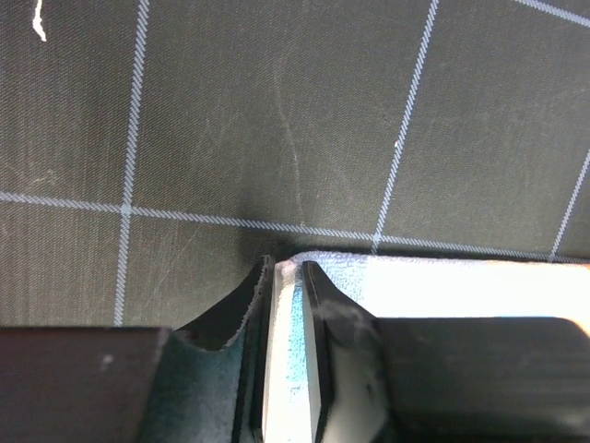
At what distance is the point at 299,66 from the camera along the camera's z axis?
134 millimetres

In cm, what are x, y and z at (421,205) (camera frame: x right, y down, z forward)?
(5.7, -0.8, 16.3)

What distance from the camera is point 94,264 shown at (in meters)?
0.136

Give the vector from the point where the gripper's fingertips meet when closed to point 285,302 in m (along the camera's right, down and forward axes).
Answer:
(-0.001, 0.015, 0.003)

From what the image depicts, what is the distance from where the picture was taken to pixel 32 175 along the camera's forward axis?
4.86 inches

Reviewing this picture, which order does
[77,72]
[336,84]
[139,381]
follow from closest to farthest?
[139,381], [77,72], [336,84]

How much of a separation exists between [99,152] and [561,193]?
0.688 feet

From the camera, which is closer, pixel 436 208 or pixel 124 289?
pixel 124 289

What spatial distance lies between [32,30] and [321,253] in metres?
0.127

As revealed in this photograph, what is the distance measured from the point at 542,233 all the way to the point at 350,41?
13.8 centimetres

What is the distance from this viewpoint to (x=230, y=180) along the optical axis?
0.140 metres

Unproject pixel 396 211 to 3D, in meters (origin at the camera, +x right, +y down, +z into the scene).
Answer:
(0.045, -0.005, 0.161)

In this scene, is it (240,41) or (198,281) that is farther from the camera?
(198,281)

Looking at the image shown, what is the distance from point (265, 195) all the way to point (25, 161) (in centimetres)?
8.4

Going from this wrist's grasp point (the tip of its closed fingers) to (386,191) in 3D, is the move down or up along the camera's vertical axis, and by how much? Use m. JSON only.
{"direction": "up", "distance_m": 0.032}

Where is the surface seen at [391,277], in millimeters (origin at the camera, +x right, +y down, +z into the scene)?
(44, 25, 165)

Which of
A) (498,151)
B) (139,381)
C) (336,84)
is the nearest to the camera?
(139,381)

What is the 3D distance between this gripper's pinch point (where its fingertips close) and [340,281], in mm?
26

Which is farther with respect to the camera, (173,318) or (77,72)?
(173,318)

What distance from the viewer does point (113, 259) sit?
0.452 feet

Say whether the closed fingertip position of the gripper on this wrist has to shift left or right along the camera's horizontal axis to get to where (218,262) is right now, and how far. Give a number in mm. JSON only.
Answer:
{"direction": "left", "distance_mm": 28}

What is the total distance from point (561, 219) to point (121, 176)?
8.17 inches

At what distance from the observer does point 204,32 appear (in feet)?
0.407

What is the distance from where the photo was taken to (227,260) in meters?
0.148

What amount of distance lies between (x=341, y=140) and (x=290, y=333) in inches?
3.31

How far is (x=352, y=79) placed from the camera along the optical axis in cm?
14.0

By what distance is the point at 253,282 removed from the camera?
4.52 inches
